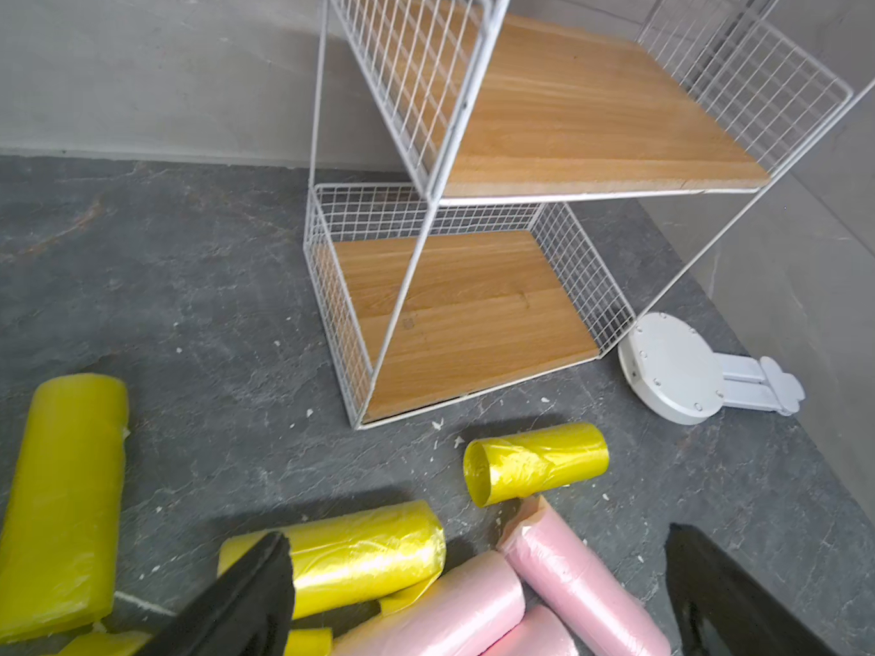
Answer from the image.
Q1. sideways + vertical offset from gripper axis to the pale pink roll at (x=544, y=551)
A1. 4.8 centimetres right / 21.2 centimetres down.

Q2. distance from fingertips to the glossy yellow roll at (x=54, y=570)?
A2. Roughly 27.2 centimetres.

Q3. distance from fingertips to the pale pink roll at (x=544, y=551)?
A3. Roughly 26.7 centimetres.

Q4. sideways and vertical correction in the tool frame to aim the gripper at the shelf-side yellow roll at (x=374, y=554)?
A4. 6.9 centimetres left / 16.6 centimetres down.

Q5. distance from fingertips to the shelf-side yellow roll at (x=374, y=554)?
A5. Roughly 21.6 centimetres.

